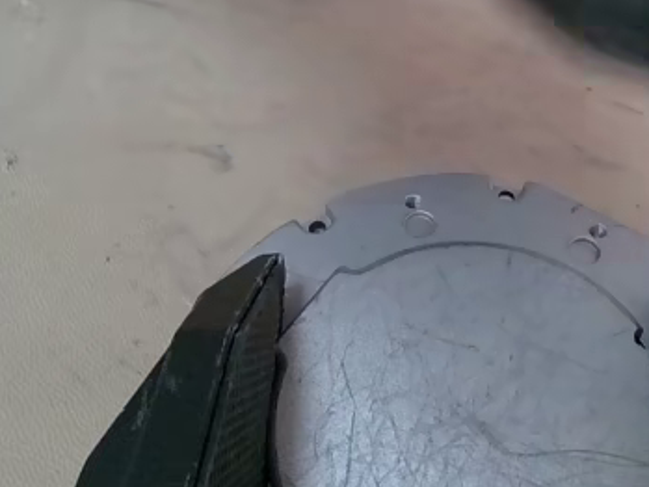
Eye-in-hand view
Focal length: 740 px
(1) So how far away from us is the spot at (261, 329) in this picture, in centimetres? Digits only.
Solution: 9.4
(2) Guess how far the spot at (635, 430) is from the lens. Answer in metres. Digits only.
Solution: 0.089
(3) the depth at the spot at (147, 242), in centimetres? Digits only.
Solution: 15.0
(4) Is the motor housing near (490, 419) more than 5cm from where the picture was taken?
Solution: yes
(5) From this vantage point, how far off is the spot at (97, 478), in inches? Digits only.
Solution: 2.9
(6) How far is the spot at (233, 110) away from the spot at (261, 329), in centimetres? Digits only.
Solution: 8.5
